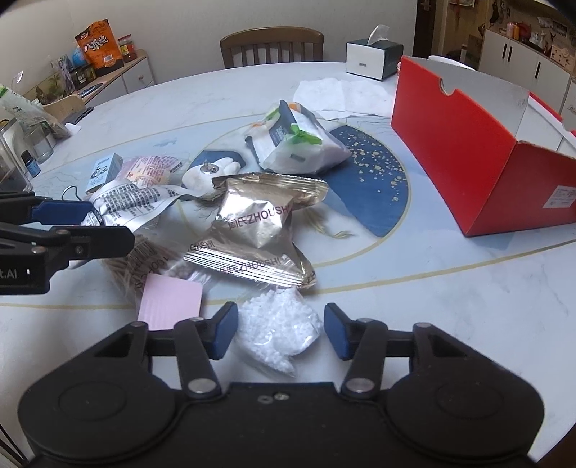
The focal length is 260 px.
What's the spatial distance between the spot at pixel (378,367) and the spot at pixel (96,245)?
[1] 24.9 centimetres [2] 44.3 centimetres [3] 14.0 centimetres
3
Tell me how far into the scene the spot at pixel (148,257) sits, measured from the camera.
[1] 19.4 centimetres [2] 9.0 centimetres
1
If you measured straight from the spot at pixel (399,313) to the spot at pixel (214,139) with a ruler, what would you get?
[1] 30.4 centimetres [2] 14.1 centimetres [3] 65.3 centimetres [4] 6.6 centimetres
1
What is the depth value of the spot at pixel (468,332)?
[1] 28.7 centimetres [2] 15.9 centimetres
2
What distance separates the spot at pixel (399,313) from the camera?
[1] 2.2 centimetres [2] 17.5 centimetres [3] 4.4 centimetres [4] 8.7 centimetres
2
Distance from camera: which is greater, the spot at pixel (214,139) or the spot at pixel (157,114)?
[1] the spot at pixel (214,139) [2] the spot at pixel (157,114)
2
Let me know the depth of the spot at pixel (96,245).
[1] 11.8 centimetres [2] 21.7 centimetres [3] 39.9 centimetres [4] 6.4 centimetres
1
